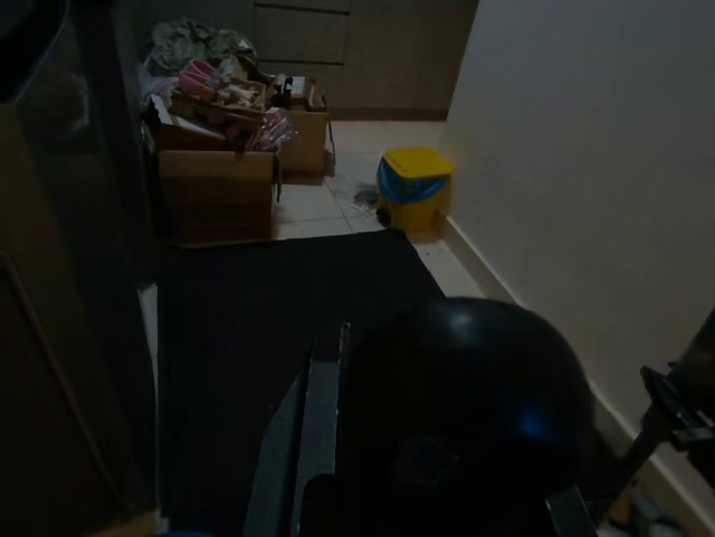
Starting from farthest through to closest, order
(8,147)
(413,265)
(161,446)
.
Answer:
(413,265)
(161,446)
(8,147)

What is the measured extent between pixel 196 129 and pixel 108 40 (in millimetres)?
408

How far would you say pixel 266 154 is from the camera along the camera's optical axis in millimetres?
1344

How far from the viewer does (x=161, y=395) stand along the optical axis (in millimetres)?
1041

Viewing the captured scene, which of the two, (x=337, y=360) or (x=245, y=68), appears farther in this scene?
(x=245, y=68)

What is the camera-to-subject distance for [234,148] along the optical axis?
1371 millimetres

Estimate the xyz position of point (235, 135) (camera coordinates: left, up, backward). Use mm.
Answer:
(388, 400, -1377)

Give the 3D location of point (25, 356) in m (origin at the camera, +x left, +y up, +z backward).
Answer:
(0.384, -0.100, -0.511)

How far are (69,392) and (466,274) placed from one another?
1209 millimetres

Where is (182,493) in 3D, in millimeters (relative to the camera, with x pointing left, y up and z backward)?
(359, -449, -898)

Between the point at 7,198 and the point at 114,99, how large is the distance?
26.42 inches

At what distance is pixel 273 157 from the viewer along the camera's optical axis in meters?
1.357

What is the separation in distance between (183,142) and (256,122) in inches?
8.82

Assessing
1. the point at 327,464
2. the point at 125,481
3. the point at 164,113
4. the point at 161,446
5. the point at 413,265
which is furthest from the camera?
the point at 413,265

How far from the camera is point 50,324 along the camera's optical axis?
49.9cm

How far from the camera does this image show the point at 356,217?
1.685 m

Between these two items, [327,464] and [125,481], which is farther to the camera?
[125,481]

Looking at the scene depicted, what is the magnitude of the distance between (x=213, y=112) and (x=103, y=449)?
97.8 cm

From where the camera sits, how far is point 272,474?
0.224 feet

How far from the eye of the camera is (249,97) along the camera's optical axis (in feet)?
4.645

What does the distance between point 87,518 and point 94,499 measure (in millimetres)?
67

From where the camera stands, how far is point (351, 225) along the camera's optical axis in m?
1.645
